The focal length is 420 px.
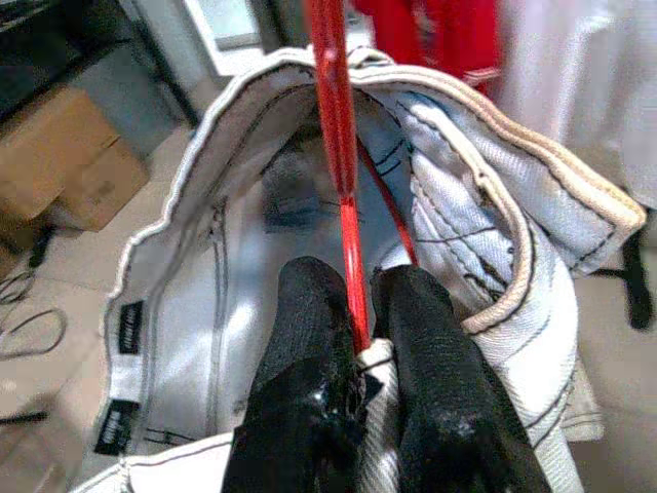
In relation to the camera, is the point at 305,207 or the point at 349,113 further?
the point at 305,207

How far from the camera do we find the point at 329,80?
7.4 cm

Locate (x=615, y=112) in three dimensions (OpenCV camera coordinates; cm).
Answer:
(46.4, -20.9, 66.0)

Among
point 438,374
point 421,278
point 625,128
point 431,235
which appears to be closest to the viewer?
point 438,374

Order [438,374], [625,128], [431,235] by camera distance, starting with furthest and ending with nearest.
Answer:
[625,128] > [431,235] > [438,374]

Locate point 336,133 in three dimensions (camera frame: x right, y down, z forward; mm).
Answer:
(2, -22, 82)

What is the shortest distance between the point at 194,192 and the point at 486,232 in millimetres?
85

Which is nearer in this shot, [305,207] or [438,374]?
[438,374]

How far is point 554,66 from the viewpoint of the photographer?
1.857 feet

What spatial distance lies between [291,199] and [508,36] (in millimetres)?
605

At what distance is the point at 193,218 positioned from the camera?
5.49 inches

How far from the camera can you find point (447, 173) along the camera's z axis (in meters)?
0.106

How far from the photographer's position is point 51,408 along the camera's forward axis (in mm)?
1069

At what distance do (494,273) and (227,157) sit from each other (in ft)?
0.267

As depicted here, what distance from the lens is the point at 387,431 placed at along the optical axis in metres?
0.066

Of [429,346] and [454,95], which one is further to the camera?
[454,95]

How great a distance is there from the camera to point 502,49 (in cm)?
62.3

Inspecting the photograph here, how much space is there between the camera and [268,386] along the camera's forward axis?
6.3cm

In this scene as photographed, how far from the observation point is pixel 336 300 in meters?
0.077

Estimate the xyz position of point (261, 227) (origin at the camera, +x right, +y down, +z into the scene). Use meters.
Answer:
(-0.025, -0.006, 0.157)

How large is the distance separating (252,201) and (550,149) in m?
0.100

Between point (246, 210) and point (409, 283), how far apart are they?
8.9 centimetres

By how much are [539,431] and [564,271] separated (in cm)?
3.3
